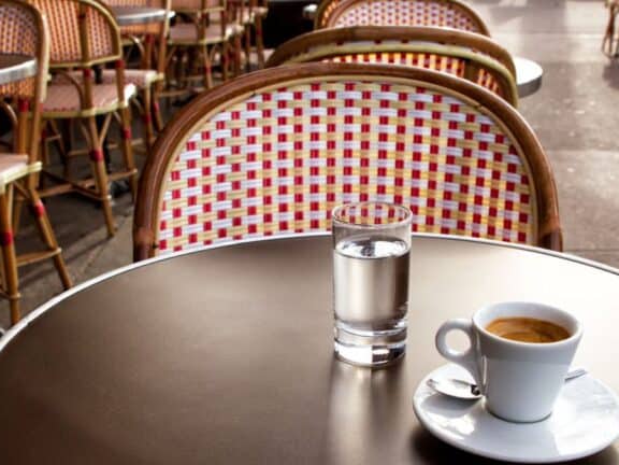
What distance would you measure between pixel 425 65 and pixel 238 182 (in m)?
0.71

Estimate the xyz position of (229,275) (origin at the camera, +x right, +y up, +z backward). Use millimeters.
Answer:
(-84, -45, -977)

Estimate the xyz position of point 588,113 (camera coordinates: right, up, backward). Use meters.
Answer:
(1.68, 0.72, -5.55)

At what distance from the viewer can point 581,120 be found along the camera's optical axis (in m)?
5.39

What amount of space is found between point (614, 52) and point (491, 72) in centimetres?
662

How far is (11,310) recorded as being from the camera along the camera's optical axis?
2596 mm

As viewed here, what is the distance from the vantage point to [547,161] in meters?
1.34

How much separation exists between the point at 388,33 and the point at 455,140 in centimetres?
47

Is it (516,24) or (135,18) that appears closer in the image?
(135,18)

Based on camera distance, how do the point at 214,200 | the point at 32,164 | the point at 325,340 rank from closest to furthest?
1. the point at 325,340
2. the point at 214,200
3. the point at 32,164

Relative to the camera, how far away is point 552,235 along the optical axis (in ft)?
4.23

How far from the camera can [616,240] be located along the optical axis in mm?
3392

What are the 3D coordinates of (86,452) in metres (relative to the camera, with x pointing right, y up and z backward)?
(-0.16, -0.16, -0.67)

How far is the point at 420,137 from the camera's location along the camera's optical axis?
1.47 meters

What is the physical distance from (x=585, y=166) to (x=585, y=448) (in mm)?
3950

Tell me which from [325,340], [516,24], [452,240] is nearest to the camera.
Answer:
[325,340]

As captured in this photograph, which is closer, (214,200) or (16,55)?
(214,200)

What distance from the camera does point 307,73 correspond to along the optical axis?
1425 mm

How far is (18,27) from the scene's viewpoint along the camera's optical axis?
2.90 m

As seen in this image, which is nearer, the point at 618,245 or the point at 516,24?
the point at 618,245

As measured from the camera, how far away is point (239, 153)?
56.9 inches

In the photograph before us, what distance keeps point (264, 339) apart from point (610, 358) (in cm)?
30

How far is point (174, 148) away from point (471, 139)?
0.45 metres
